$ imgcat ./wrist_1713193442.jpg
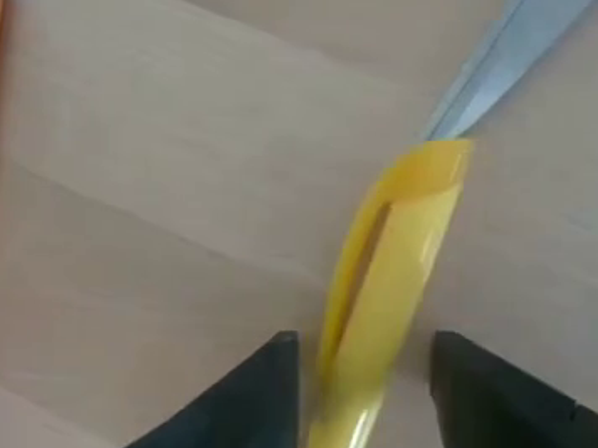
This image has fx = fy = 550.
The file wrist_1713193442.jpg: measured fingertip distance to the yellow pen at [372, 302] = 1.4 centimetres
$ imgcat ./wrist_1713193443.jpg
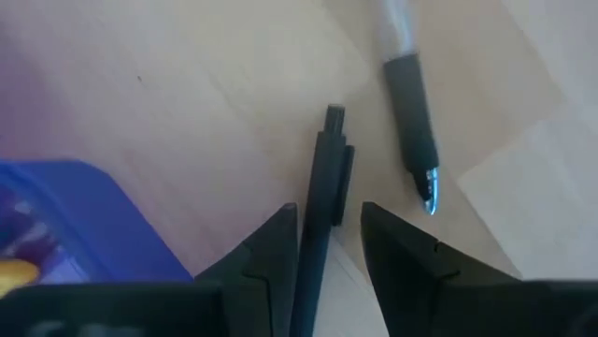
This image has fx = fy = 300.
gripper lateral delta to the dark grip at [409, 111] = right 2.6 centimetres
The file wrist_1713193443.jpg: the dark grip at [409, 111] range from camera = 10.0 centimetres
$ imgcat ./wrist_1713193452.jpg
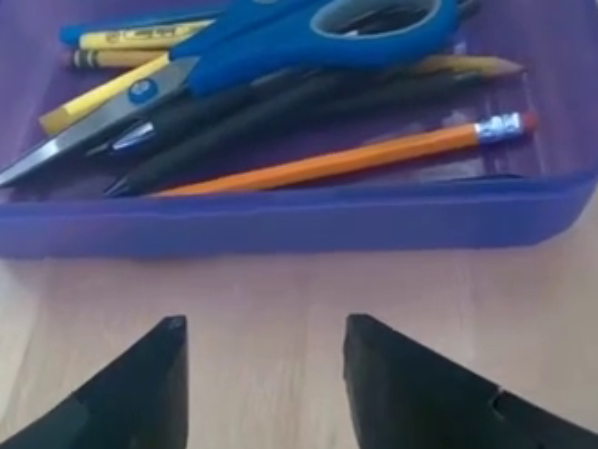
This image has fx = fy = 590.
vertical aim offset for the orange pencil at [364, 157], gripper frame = up 1.5 centimetres
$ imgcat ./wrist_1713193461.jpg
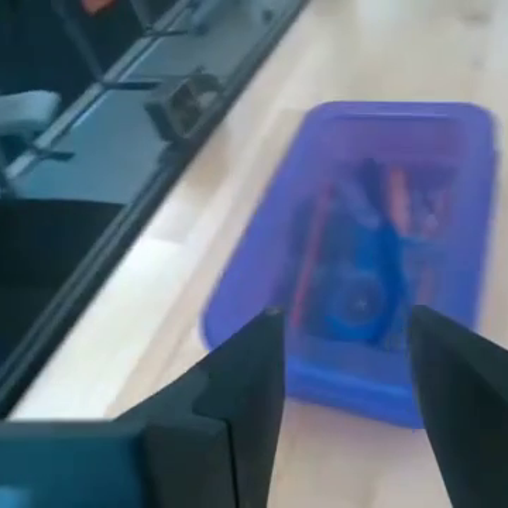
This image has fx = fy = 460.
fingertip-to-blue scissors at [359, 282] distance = 18.2 centimetres
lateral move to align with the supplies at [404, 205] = right 6.3 centimetres
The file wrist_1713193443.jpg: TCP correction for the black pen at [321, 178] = left 0.3 centimetres, then up 1.6 centimetres
